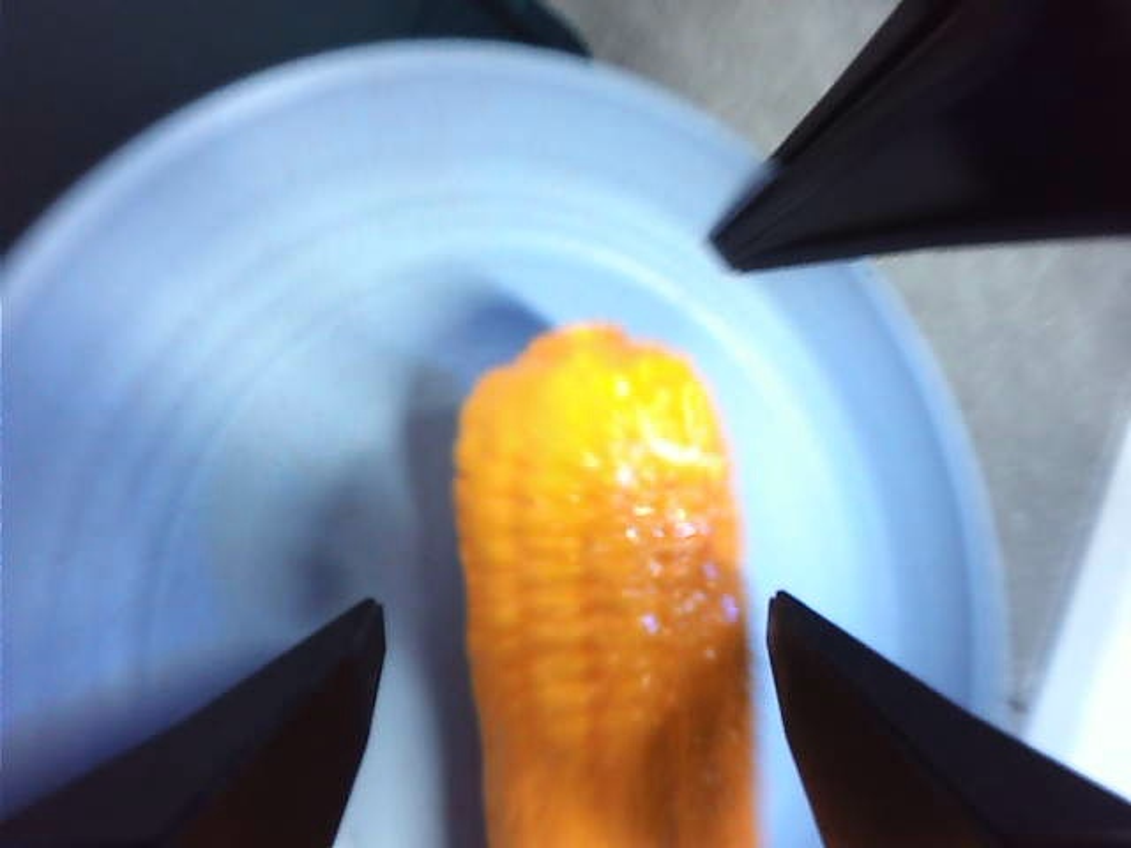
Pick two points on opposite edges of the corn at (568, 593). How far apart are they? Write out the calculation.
Real size ≈ 4.6 cm
Endpoints: (468, 602), (739, 579)
Apparent size = √((739 - 468)² + (602 - 579)²) = 272 px
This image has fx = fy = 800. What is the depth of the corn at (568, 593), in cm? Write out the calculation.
Depth = focal length × real size / apparent size = 800 × 4.6 / 272 = 13.5 cm
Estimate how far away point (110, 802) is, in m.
0.07
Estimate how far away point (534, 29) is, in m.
0.25
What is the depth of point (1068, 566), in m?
0.30
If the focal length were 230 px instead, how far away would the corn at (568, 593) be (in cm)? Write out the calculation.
Depth = focal length × real size / apparent size = 230 × 4.6 / 272 = 3.9 cm
